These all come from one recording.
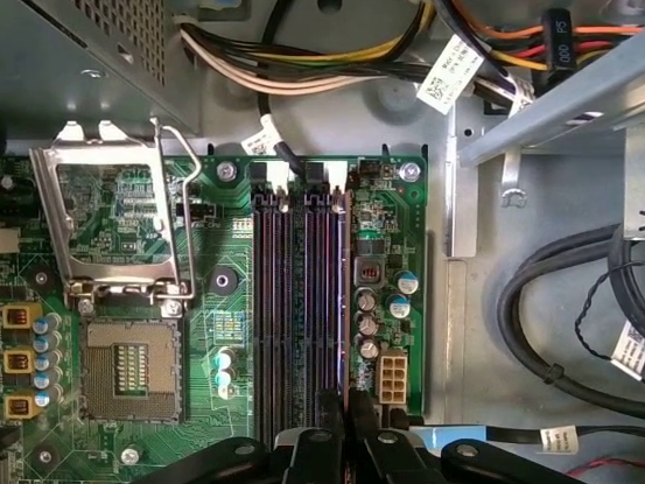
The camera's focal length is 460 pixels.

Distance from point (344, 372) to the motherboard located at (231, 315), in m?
0.051
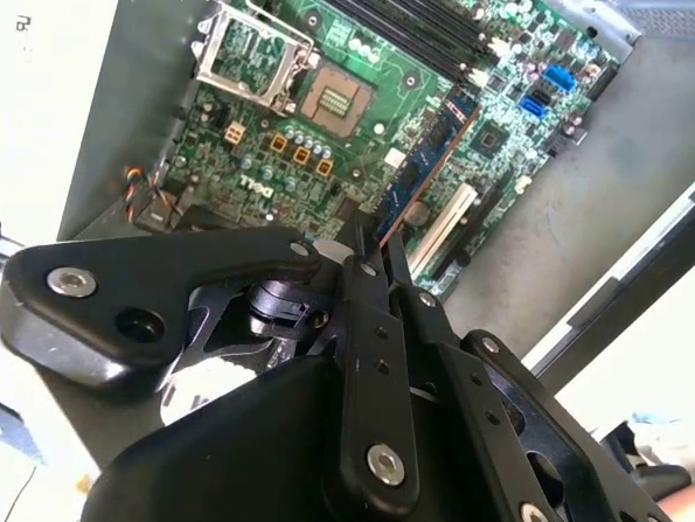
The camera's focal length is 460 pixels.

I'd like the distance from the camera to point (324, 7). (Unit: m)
0.293
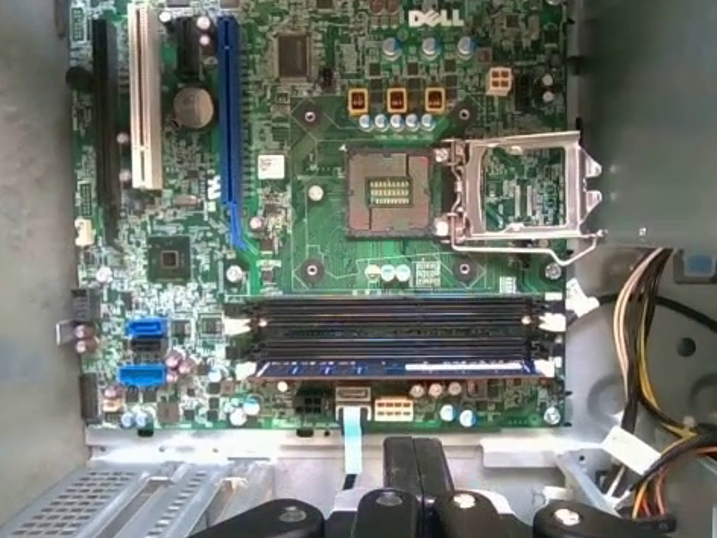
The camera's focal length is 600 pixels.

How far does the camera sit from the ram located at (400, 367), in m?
0.284
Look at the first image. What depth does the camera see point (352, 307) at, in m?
0.178
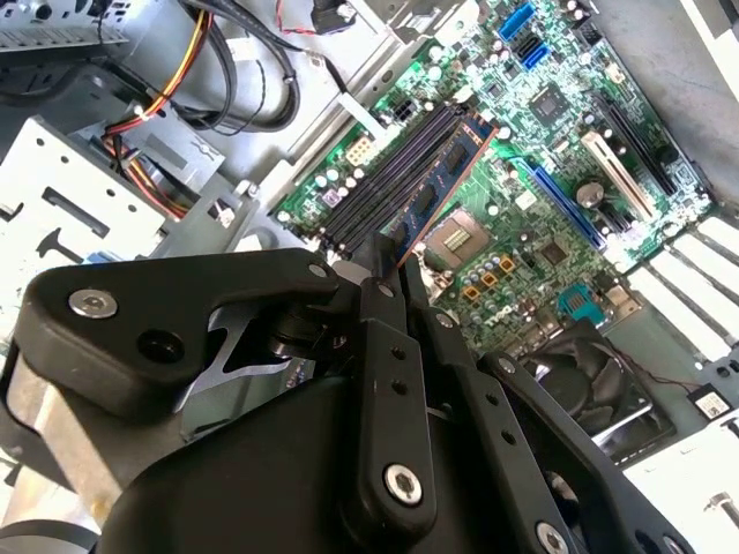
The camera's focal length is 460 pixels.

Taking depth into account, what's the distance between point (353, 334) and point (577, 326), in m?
0.289
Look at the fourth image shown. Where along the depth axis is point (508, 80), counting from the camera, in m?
0.305
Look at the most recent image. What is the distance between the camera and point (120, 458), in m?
0.062
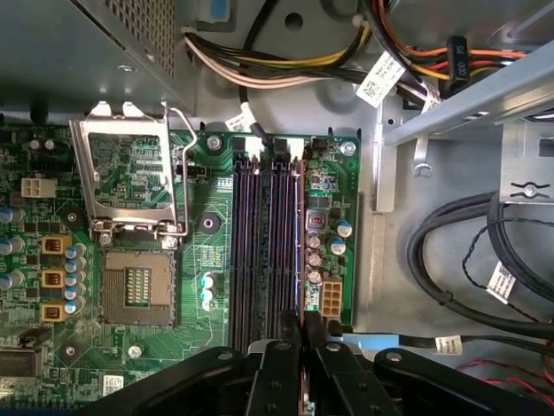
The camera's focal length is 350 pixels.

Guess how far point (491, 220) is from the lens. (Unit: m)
0.180
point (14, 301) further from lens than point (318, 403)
yes
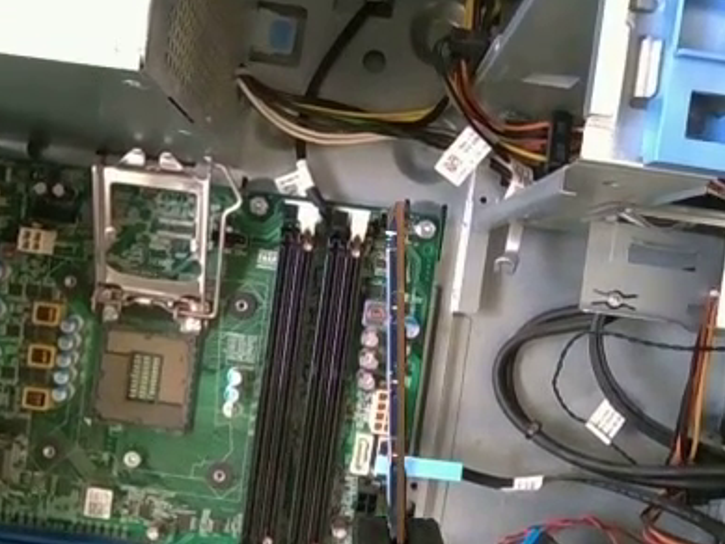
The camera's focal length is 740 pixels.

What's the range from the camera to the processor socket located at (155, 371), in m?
0.315
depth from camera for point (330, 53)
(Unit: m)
0.329
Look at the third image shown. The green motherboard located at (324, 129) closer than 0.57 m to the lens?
yes
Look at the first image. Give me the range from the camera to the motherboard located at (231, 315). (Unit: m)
0.184
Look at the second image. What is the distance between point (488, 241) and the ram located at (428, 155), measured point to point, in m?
0.247
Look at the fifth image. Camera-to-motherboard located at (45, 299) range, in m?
0.192
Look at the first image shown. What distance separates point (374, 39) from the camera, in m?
0.193
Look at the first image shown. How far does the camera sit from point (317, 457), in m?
0.104
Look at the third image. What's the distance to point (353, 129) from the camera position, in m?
0.296
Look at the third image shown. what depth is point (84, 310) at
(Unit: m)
0.299
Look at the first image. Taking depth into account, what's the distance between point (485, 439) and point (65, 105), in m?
0.185
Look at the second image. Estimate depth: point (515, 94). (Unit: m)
0.317
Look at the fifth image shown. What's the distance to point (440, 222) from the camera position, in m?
0.196
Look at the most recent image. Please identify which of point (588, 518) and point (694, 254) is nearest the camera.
point (694, 254)
